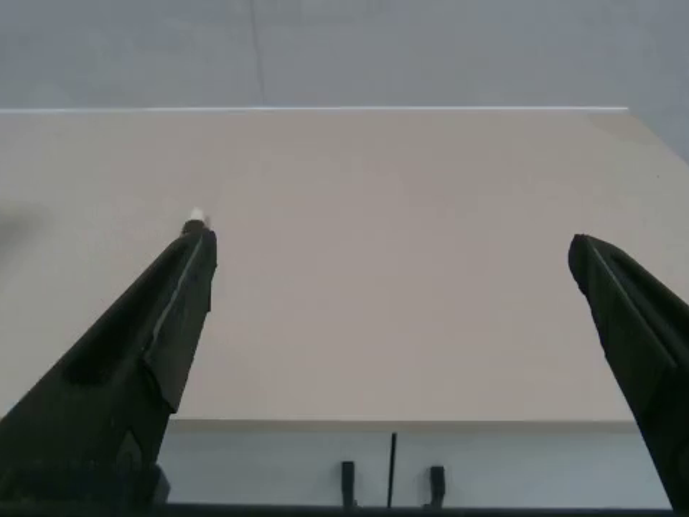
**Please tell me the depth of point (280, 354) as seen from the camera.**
17.1 inches

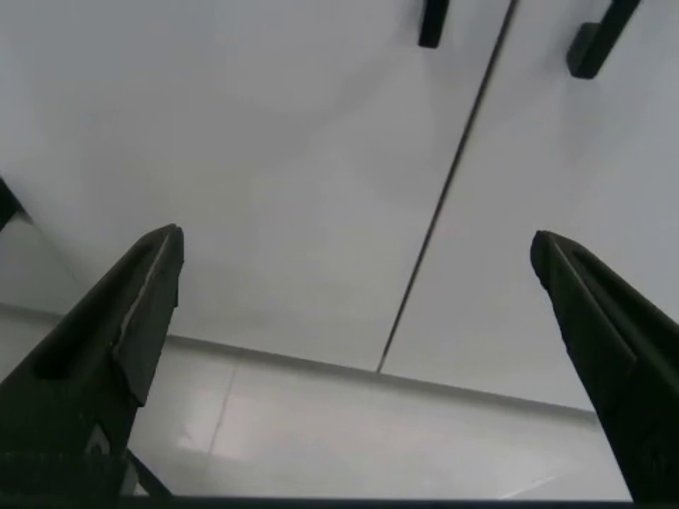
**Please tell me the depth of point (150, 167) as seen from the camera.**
15.5 inches

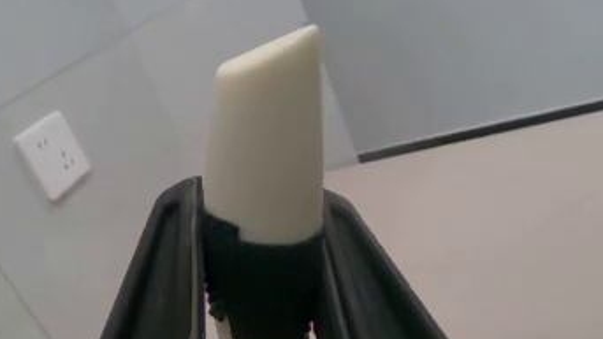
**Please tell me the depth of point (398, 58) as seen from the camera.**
86.3 inches

